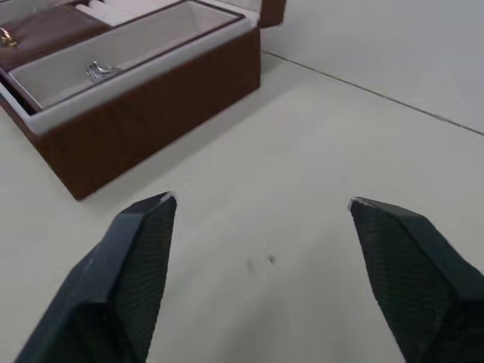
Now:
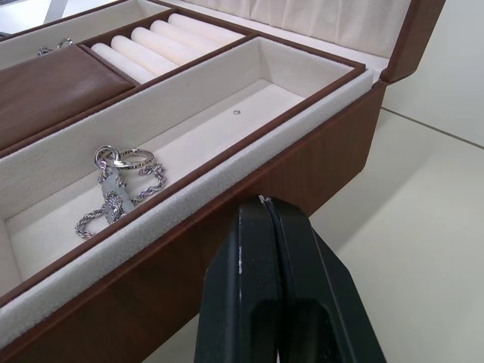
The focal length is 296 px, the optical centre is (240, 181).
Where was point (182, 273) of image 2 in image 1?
[131, 112]
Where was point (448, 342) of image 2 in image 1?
[268, 146]
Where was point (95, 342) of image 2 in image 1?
[89, 139]
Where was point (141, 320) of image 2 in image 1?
[111, 136]
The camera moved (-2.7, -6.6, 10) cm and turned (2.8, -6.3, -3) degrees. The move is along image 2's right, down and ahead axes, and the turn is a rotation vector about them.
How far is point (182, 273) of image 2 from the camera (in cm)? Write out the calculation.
In image 1: (131, 112)
Lens distortion: small
Corrected for the turn = (131, 112) rotated by (-2.8, 6.3, 3) degrees = (171, 125)
Shift in y = 125 - 273 = -148 px
Pixels from centre = 125 - 181 = -56 px
Depth = (focal length * move down - pixels from centre * move ahead) / shift = (296 * (-6.6) - (-56) * 10) / (-148) = (-1953.6 - (-560)) / (-148) = -1393.6 / (-148) = 9.4 cm
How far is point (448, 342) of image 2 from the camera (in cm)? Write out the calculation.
In image 1: (268, 146)
Lens distortion: small
Corrected for the turn = (268, 146) rotated by (-2.8, 6.3, 3) degrees = (303, 163)
Shift in y = 163 - 342 = -179 px
Pixels from centre = 163 - 181 = -18 px
Depth = (focal length * move down - pixels from centre * move ahead) / shift = (296 * (-6.6) - (-18) * 10) / (-179) = (-1953.6 - (-180)) / (-179) = -1773.6 / (-179) = 9.9 cm
